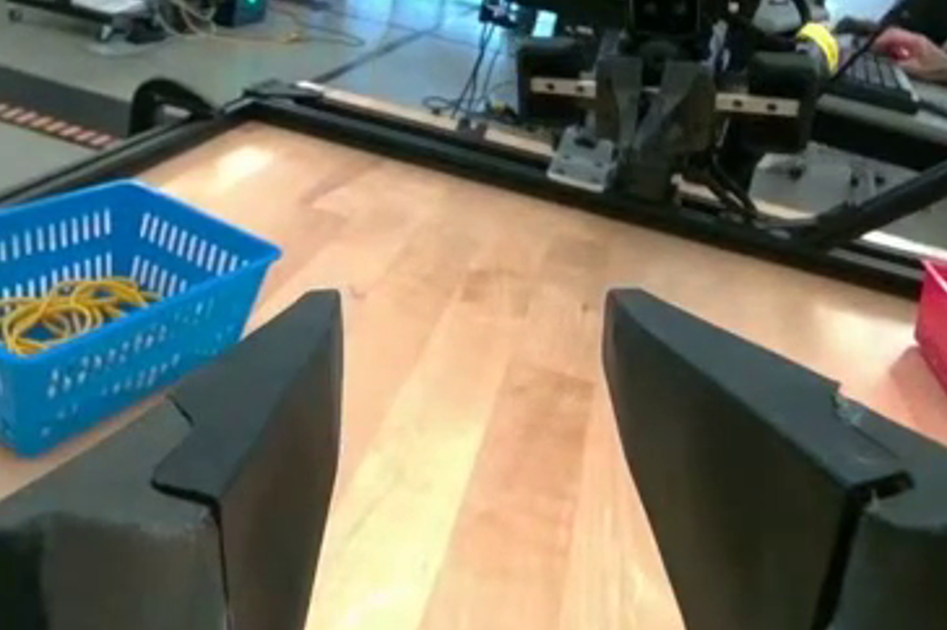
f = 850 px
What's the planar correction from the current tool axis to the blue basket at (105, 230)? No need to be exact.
left: 7 in, down: 5 in
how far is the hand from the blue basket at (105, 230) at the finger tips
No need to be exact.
15 in
